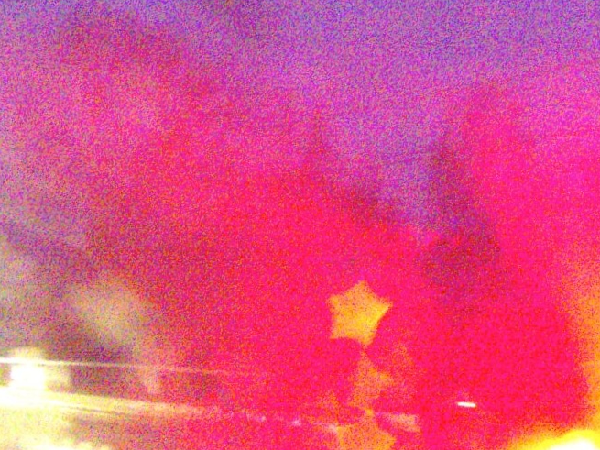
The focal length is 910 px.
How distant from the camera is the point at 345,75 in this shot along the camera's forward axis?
2338 mm

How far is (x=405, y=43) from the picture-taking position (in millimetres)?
2105

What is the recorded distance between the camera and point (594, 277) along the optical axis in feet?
9.36

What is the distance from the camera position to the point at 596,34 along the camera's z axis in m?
1.30

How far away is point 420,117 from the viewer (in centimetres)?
226
